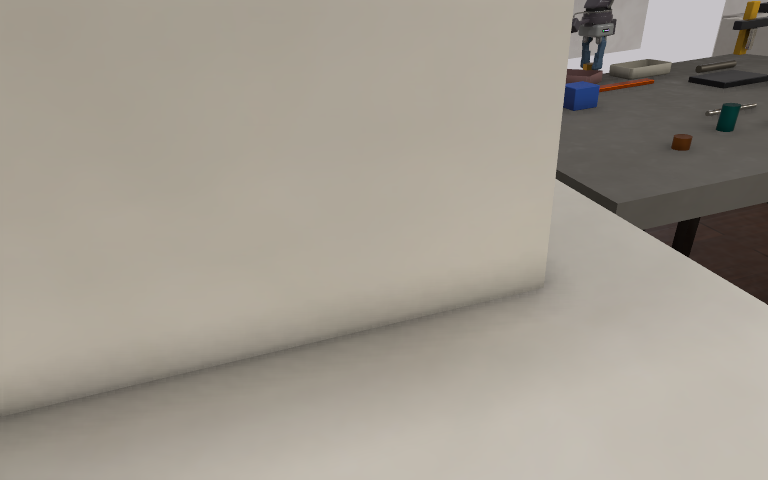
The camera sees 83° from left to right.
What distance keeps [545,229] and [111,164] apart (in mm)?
323

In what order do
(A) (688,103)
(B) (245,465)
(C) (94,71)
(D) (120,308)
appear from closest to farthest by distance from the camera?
(C) (94,71), (B) (245,465), (D) (120,308), (A) (688,103)

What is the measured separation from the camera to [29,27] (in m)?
0.226

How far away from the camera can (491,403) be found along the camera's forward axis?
297 millimetres

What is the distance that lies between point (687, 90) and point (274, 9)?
112.3 cm

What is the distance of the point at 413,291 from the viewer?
0.367 meters

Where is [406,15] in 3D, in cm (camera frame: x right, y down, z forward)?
(1.4, -13.7, 26.6)

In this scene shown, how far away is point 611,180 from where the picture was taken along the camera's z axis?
0.635 metres

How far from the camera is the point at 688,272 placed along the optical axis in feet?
1.314

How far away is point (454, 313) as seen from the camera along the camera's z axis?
382 mm

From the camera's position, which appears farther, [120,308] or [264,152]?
[120,308]

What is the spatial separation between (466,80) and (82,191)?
25.5 cm

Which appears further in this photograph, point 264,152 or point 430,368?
point 430,368

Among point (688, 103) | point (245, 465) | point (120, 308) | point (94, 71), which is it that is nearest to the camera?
point (94, 71)

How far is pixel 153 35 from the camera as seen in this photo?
0.789 feet

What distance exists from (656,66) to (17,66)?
137.3 centimetres

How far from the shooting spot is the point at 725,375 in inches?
11.76

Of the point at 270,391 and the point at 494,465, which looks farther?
the point at 270,391

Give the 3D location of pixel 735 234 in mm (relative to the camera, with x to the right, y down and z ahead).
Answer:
(1487, -23, 1843)

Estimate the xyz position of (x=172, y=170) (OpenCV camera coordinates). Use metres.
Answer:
(-0.134, -0.044, 0.276)

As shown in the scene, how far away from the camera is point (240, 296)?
330 millimetres

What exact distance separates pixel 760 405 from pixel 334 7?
0.361m

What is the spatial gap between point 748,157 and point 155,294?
2.667 ft
